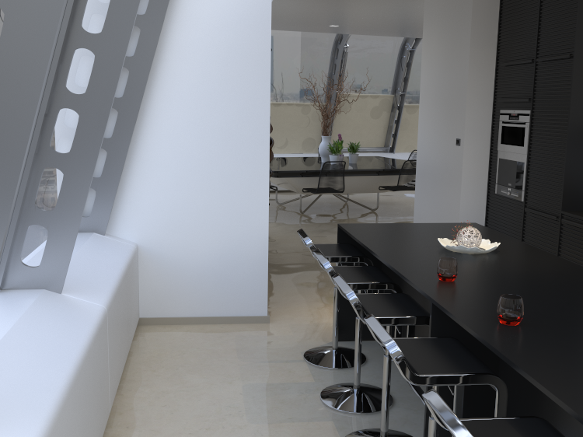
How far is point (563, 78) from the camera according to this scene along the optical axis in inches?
221

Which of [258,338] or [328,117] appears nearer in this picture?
[258,338]

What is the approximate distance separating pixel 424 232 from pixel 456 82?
308 cm

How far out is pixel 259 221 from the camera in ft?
17.1

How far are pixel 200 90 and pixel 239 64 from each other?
34 cm

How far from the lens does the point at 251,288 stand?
5276 mm

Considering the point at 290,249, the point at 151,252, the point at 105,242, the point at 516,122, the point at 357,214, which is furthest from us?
the point at 357,214

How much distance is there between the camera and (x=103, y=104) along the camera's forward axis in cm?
332

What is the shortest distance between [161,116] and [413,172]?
233 inches

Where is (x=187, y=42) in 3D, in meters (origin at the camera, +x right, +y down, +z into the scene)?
(-0.74, -1.26, 4.93)

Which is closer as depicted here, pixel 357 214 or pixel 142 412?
pixel 142 412

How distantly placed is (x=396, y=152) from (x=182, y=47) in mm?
10069

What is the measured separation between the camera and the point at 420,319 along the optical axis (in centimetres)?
308

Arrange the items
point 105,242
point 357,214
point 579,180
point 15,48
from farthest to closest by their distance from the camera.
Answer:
point 357,214
point 579,180
point 105,242
point 15,48

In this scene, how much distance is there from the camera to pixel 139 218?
5.09 metres

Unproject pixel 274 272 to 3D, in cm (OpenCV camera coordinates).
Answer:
(-18, 55, 696)

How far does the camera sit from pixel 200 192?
5111 mm

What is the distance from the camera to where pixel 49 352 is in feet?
8.94

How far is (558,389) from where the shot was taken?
2020mm

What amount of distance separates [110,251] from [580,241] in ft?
11.6

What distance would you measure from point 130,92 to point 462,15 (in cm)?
370

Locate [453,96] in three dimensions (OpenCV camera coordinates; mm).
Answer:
(1673, -1264, 7180)

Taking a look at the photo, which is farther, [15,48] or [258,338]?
[258,338]
